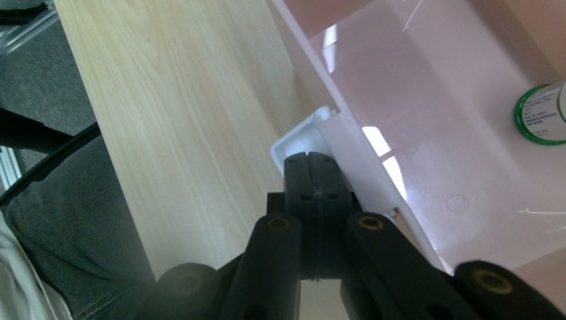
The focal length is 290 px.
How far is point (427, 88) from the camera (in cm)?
20.0
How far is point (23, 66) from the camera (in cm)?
109.6
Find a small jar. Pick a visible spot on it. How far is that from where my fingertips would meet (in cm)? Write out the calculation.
Where the fingertips would meet: pixel (305, 176), depth ≈ 11.2 cm
Small jar: pixel (541, 104), depth ≈ 17.4 cm
Ahead = object depth - fingertip depth = 17.4 - 11.2 = 6.2 cm
Right of the fingertips ≈ 14.8 cm
Down from the fingertips ≈ -4.0 cm
Distance = √(ahead² + right² + down²) = √(6.2² + 14.8² + (-4.0)²) = 16.5 cm
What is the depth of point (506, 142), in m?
0.19
